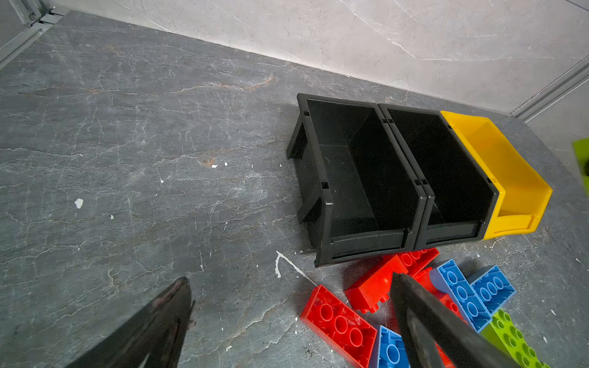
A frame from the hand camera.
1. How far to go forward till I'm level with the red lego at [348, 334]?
4.4 centimeters
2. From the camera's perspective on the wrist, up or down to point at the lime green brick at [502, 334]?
down
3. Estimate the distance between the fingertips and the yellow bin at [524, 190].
42.2 centimeters
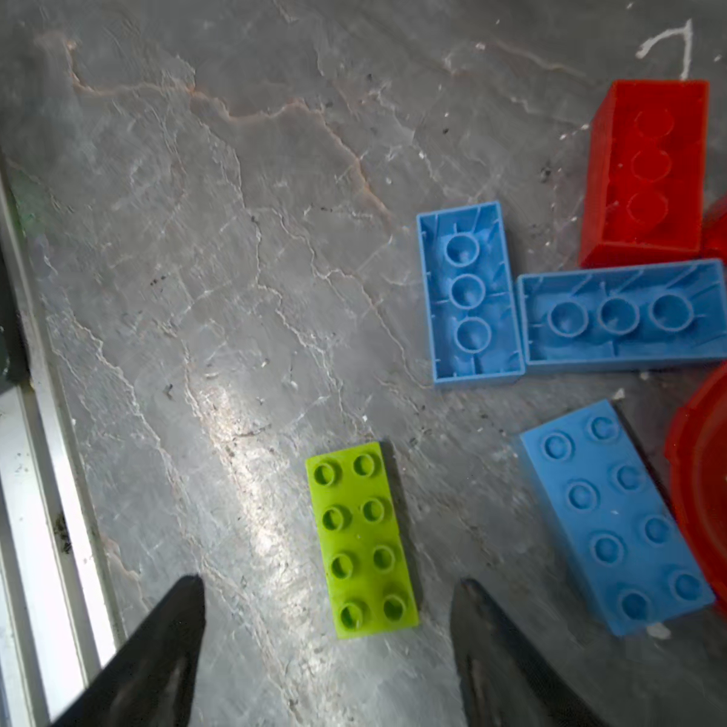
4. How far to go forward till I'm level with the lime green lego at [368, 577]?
4.1 centimeters
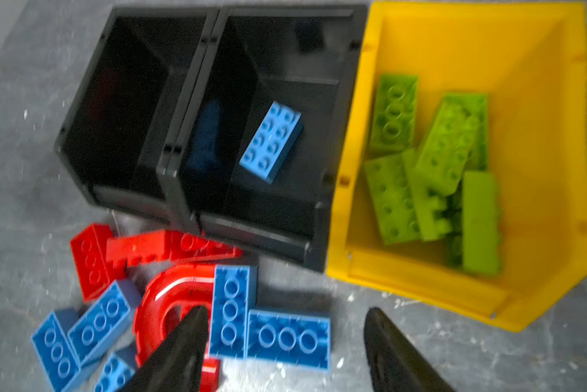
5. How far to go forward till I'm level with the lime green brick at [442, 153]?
10.0 centimeters
